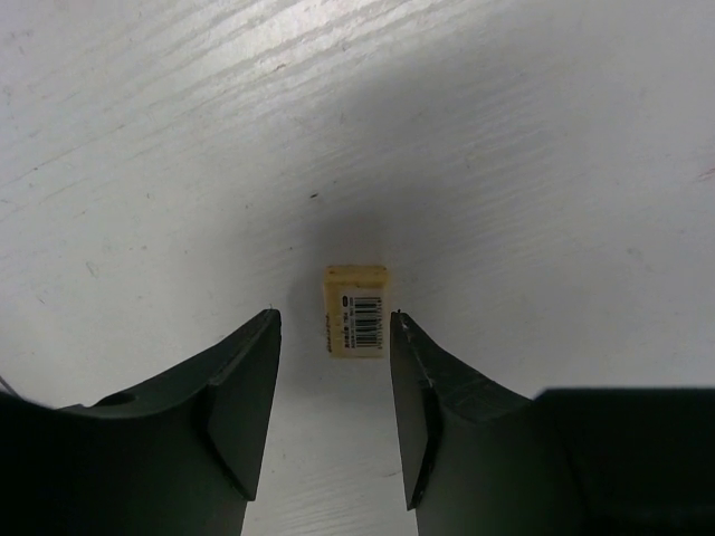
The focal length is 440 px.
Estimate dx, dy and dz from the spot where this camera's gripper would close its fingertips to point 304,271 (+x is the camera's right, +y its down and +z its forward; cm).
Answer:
(-1.1, -1.7, 1.3)

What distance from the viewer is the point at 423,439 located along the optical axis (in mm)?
84

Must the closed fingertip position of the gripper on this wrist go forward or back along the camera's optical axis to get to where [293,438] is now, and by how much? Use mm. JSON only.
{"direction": "forward", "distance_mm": 48}

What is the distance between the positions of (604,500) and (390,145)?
12.5cm

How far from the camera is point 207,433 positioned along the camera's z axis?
0.078 m

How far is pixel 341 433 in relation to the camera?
0.640 ft

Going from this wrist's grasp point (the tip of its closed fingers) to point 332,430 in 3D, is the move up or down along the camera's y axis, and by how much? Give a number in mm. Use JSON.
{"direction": "down", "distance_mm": 54}

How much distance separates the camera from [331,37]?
12.9 cm

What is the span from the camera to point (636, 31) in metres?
0.125

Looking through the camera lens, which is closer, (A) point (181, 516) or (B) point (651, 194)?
(A) point (181, 516)

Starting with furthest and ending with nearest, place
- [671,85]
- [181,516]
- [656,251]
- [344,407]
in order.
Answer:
[344,407] > [656,251] > [671,85] > [181,516]

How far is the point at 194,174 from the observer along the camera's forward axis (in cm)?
14.8

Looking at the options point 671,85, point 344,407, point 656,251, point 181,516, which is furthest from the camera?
point 344,407

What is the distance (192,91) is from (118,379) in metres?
0.125

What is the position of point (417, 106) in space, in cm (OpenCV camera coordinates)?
(2.1, -5.2, 13.7)

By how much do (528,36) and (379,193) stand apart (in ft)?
0.210

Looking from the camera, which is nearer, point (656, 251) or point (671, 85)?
point (671, 85)

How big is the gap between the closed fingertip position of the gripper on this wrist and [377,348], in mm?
21

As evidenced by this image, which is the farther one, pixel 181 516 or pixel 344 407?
pixel 344 407

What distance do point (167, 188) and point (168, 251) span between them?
0.024 metres

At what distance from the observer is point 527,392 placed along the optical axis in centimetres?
18.1

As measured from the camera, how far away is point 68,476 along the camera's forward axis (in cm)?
4.6

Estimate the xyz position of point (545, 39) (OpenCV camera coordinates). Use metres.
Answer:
(0.058, -0.068, 0.127)

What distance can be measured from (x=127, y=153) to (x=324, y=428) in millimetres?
135

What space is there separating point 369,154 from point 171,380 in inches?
3.64

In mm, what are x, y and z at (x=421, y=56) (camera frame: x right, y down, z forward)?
(22, -65, 131)

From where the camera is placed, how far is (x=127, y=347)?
0.591 feet
